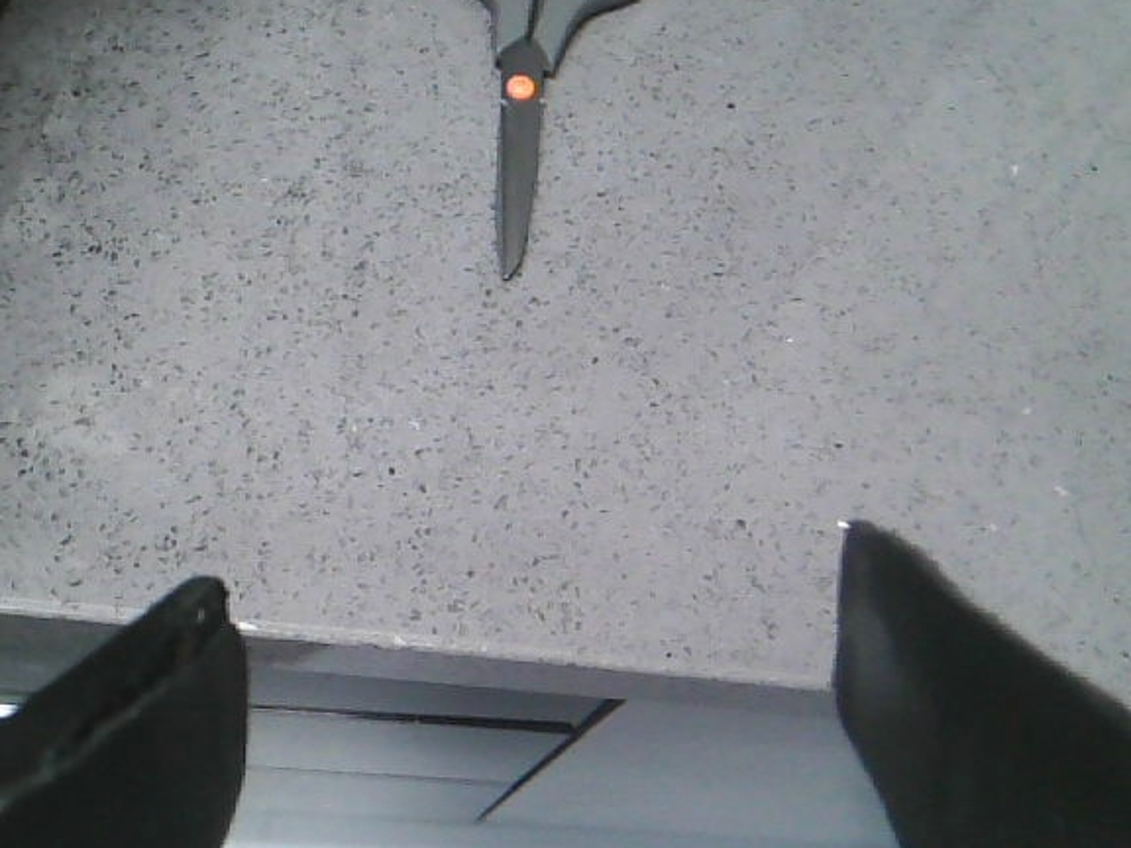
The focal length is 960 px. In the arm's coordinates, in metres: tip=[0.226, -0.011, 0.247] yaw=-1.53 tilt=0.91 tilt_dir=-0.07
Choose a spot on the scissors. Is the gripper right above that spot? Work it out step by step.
Scissors: at (540, 4)
Going straight down, the gripper lands at: (475, 810)
Error right in the picture: about 0.021 m
Error up in the picture: about 0.286 m
Picture right, in the arm's axes = (cos(yaw), sin(yaw)) = (cos(-1.53), sin(-1.53)) = (0.041, -0.999)
Picture up, in the arm's axes = (-sin(yaw), cos(yaw)) = (0.999, 0.041)
Move = error right * picture right + error up * picture up = 0.021 * (0.041, -0.999) + 0.286 * (0.999, 0.041) = (0.287, -0.009) m
New position = tip + move = (0.226, -0.011) + (0.287, -0.009) = (0.513, -0.020) m
Length of the move = sqrt(0.287^2 + (-0.009)^2) = 0.287 m
Lined up (within 0.02 m)? 0.287 >= 0.02, so no
